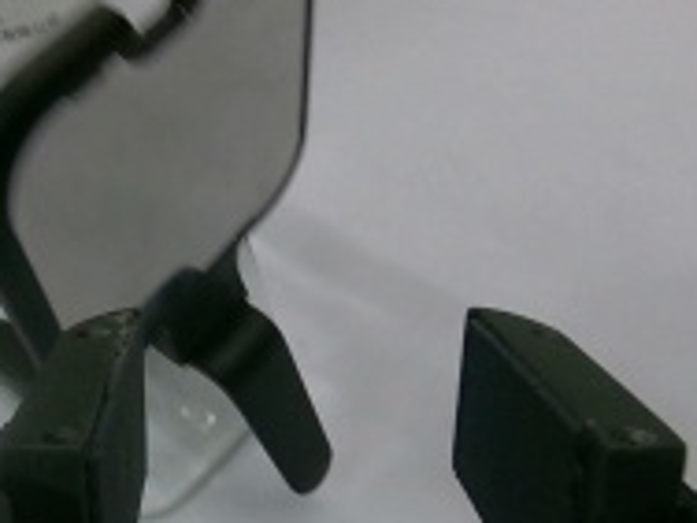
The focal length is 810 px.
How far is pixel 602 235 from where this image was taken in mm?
273

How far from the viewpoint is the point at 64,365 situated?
8.4 centimetres

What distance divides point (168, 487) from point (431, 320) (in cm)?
9.6

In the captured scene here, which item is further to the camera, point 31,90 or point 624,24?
point 624,24

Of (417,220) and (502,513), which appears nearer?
(502,513)

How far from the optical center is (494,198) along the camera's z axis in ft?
0.954

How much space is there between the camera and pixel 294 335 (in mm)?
262

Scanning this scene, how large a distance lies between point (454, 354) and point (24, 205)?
170mm

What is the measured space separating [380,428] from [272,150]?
10.8 cm

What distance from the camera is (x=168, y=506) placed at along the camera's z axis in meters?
0.226

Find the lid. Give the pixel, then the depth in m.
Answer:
(172, 146), 0.125 m

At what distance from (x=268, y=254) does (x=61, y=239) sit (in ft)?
0.592

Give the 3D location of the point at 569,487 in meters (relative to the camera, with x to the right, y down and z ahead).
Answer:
(0.020, 0.021, 0.077)

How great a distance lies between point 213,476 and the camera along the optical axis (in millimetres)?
230

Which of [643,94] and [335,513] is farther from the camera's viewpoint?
[643,94]

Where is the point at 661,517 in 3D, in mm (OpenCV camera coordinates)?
(28, 23, 75)

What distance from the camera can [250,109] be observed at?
140 mm

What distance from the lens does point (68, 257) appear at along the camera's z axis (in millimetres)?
101
